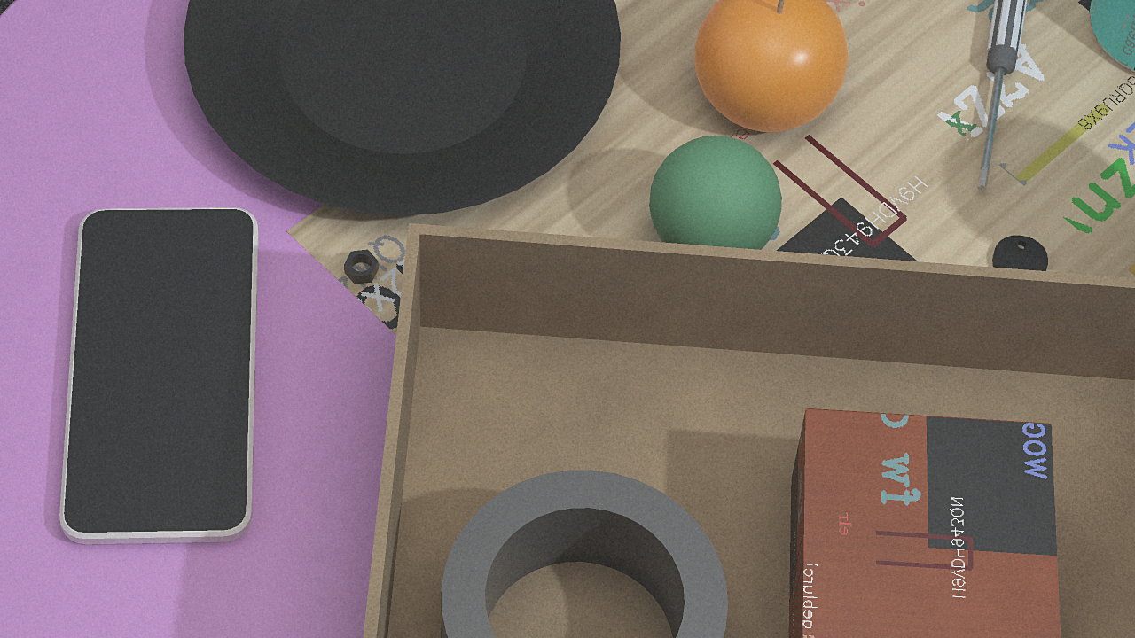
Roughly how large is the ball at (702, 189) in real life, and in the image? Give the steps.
Actual span: about 5.5 cm
Opposite edges: (651, 186), (781, 195)
Apparent span = sqrt((781 - 651)^2 + (195 - 186)^2) = 130 px
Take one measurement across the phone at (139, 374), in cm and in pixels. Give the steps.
Actual span: about 7.7 cm
Opposite edges: (69, 373), (254, 377)
Apparent span = sqrt((254 - 69)^2 + (377 - 373)^2) = 185 px
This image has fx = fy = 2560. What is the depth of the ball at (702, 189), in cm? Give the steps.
Distance from the camera = focal length * actual span / apparent span = 2560 * 5.5 / 130 = 108.3 cm
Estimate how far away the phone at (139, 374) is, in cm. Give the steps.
Distance from the camera = focal length * actual span / apparent span = 2560 * 7.7 / 185 = 106.6 cm
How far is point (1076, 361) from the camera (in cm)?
108.0
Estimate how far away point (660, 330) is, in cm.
107.8
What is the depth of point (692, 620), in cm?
96.9
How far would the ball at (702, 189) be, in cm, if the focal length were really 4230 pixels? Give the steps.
Distance from the camera = focal length * actual span / apparent span = 4230 * 5.5 / 130 = 179.0 cm
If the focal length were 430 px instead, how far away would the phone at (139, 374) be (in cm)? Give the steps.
Distance from the camera = focal length * actual span / apparent span = 430 * 7.7 / 185 = 17.9 cm
